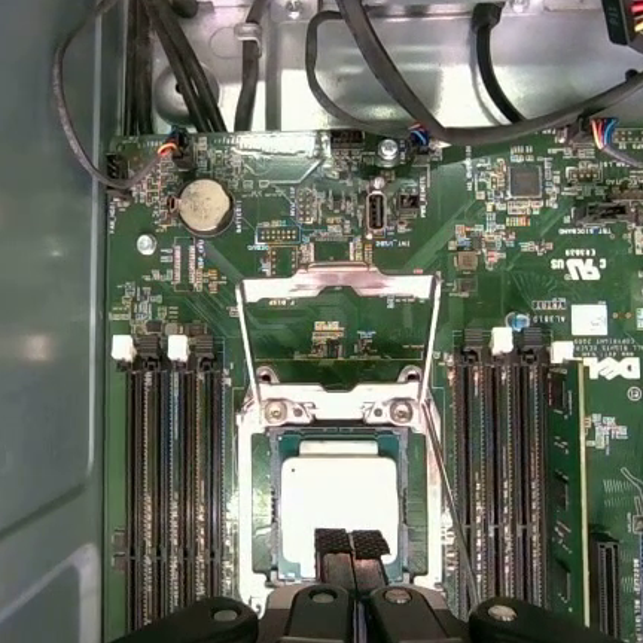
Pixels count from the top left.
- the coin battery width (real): 2.3 cm
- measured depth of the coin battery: 22.4 cm
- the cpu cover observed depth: 22.3 cm
